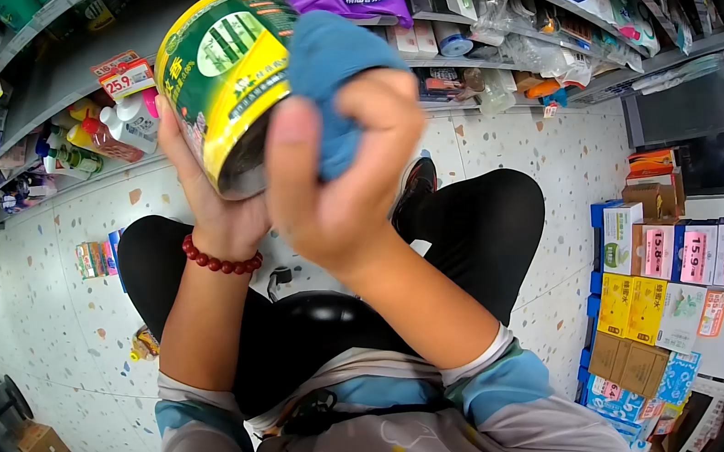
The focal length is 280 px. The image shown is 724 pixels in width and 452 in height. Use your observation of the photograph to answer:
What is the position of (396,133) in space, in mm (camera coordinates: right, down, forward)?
(14, -37, 108)

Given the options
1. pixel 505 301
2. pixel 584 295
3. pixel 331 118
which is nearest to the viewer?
pixel 331 118

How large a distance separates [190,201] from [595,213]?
159.5 cm

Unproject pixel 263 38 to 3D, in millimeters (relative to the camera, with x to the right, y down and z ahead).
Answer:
(-56, -104, 125)

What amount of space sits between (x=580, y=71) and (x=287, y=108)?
0.92 m

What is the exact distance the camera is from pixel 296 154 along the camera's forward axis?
0.378ft

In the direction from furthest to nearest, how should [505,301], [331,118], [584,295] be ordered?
[584,295], [505,301], [331,118]

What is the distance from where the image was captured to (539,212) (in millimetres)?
365

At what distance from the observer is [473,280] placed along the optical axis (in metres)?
0.38

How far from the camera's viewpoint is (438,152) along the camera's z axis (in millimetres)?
868

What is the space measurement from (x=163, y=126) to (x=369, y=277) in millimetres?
188

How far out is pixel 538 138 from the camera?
98.5 cm

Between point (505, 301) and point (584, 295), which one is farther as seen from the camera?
point (584, 295)

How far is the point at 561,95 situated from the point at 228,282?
125.6cm

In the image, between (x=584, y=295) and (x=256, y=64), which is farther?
(x=584, y=295)

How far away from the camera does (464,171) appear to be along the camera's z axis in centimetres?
90.3

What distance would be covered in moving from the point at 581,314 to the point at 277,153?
5.429 feet

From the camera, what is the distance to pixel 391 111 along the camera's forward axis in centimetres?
10.6

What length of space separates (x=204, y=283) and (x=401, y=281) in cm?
17.1

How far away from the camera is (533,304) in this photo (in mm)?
1005

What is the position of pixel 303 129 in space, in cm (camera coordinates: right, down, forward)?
(-2.4, -3.9, 10.8)

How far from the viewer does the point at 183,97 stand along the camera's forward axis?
13.5cm

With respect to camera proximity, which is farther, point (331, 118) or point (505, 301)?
point (505, 301)
